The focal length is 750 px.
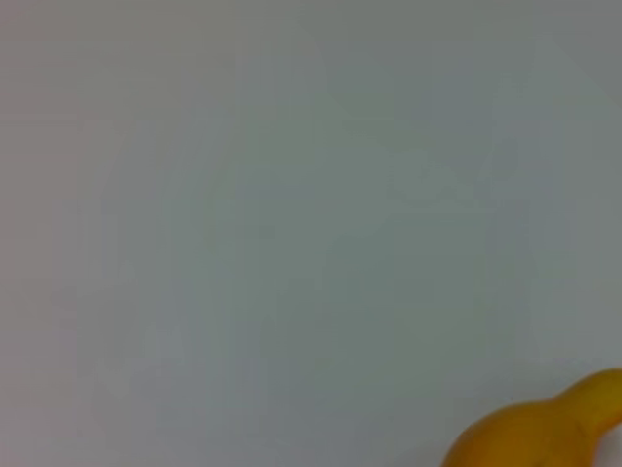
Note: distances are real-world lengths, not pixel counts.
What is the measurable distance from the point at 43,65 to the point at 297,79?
0.425ft

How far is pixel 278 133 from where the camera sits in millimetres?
355

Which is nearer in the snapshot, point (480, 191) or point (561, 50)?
point (480, 191)

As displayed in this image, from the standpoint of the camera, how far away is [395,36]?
406mm

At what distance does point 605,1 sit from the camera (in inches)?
16.54

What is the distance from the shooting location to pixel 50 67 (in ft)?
1.274

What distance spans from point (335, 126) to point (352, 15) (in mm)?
93

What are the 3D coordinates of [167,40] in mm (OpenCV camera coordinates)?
(-76, -102, 405)

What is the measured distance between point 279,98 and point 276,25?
0.063 meters

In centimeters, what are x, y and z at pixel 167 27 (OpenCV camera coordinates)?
(-7.7, -11.1, 41.3)

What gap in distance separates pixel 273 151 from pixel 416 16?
0.131m

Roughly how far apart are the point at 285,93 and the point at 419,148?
0.074m

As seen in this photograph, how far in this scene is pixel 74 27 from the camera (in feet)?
1.354

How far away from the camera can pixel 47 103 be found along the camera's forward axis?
36.6 centimetres

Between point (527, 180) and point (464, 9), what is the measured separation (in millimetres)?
133

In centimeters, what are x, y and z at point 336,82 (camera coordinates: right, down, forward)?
(1.3, -7.6, 38.1)

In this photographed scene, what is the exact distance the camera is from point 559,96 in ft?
1.220

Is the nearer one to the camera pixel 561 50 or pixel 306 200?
pixel 306 200

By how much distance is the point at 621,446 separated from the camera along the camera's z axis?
24.4 centimetres

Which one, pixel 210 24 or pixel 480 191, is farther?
pixel 210 24

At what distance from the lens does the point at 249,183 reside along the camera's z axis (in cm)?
32.8
